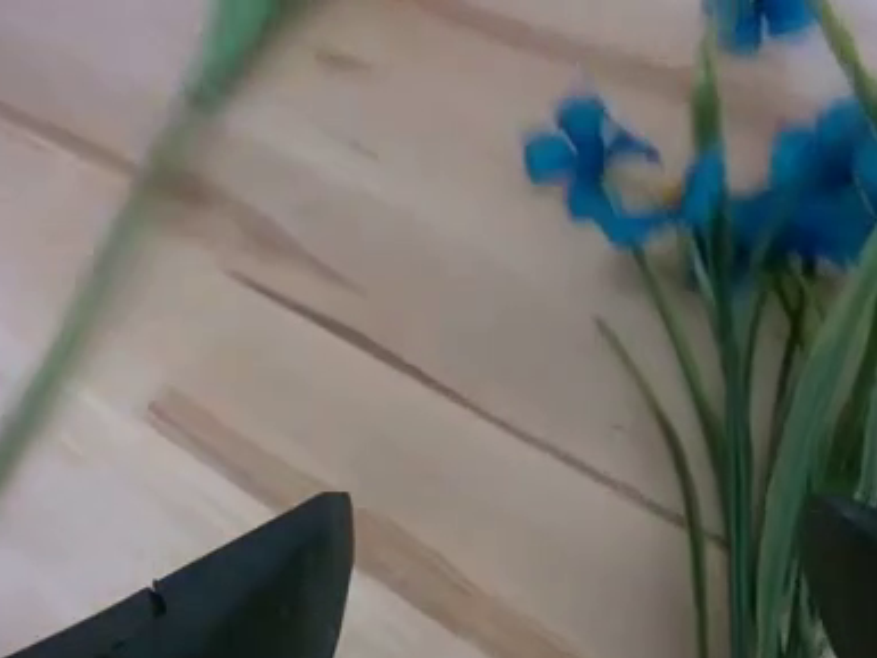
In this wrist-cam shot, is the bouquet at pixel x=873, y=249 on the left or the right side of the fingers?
right

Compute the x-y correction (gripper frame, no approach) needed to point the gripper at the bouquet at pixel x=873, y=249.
5.4 cm right and 3.4 cm up

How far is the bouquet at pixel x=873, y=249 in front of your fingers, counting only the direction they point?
4.5 cm

